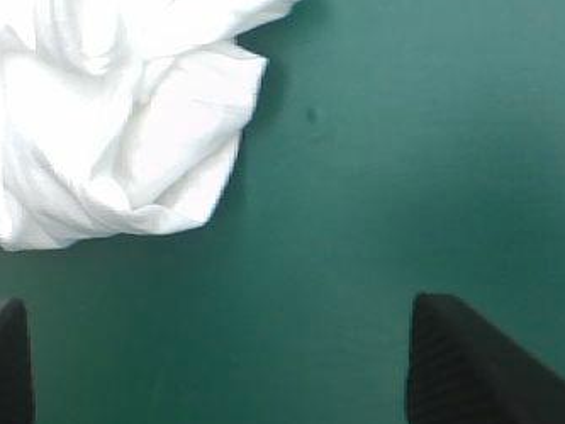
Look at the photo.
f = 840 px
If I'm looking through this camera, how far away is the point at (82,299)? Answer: 30.7 cm.
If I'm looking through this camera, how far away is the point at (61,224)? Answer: 28.0 cm.
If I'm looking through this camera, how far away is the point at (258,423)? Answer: 29.2 cm.
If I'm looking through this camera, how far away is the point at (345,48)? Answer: 27.5 cm.
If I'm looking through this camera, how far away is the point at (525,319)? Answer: 26.7 cm.
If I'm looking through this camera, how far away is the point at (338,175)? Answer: 27.8 cm.
